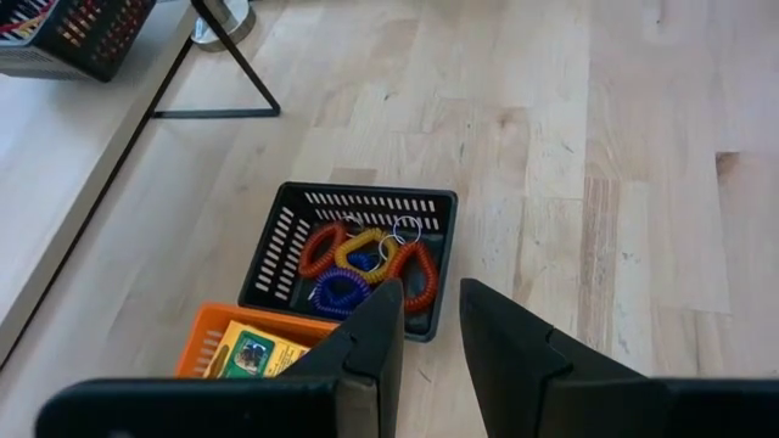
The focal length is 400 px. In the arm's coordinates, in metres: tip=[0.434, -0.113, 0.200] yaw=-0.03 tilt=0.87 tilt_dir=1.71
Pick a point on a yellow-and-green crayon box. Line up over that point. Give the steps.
Yellow-and-green crayon box: pixel (259, 357)
Going straight down, the gripper lands at: (465, 383)
Gap right in the image ≈ -0.145 m
Gap up in the image ≈ 0.017 m
Image right, in the arm's axes = (cos(yaw), sin(yaw)) = (cos(-0.03), sin(-0.03)) = (1.000, -0.030)
Image up, in the arm's axes = (-sin(yaw), cos(yaw)) = (0.030, 1.000)
Move = gap right × image right + gap up × image up = -0.145 × (1.000, -0.030) + 0.017 × (0.030, 1.000) = (-0.144, 0.021) m
New position = tip + move = (0.434, -0.113) + (-0.144, 0.021) = (0.290, -0.092) m
Distance to move = √((-0.144)² + 0.021²) = 0.146 m
Already lined up (within 0.02 m)? 0.146 ≥ 0.02, so no
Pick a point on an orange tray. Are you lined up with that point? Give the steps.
Orange tray: pixel (199, 343)
Going straight down, the gripper lands at: (465, 383)
Gap right in the image ≈ -0.196 m
Gap up in the image ≈ 0.028 m
Image right, in the arm's axes = (cos(yaw), sin(yaw)) = (cos(-0.03), sin(-0.03)) = (1.000, -0.030)
Image up, in the arm's axes = (-sin(yaw), cos(yaw)) = (0.030, 1.000)
Move = gap right × image right + gap up × image up = -0.196 × (1.000, -0.030) + 0.028 × (0.030, 1.000) = (-0.195, 0.034) m
New position = tip + move = (0.434, -0.113) + (-0.195, 0.034) = (0.239, -0.079) m
Distance to move = √((-0.195)² + 0.034²) = 0.198 m
Lined up (within 0.02 m)? 0.198 ≥ 0.02, so no
